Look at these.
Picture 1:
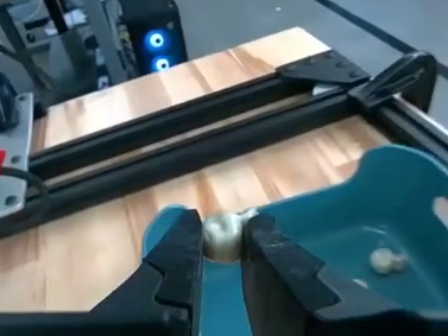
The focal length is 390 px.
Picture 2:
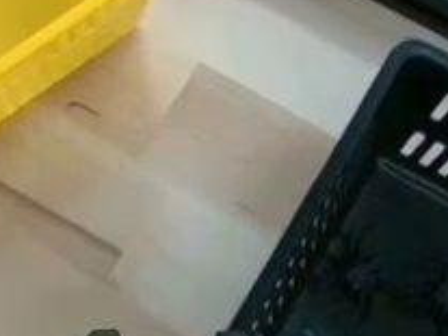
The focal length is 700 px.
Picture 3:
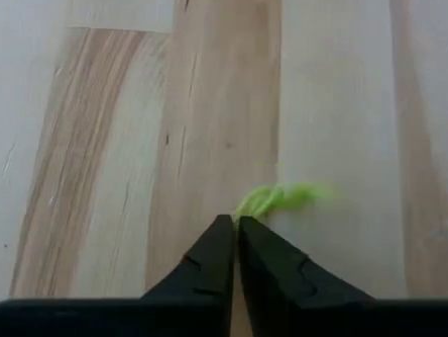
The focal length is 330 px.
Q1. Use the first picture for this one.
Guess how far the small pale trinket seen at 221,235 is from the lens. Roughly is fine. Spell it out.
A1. eleven centimetres

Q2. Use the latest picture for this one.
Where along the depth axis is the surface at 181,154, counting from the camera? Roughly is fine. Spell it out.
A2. twelve centimetres

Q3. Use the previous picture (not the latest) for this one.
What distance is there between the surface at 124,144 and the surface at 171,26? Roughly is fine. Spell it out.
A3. five centimetres

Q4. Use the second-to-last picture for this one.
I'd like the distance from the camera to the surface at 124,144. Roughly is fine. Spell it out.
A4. twenty-six centimetres

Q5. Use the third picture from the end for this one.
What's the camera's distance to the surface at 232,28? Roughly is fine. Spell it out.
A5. two hundred forty-nine centimetres

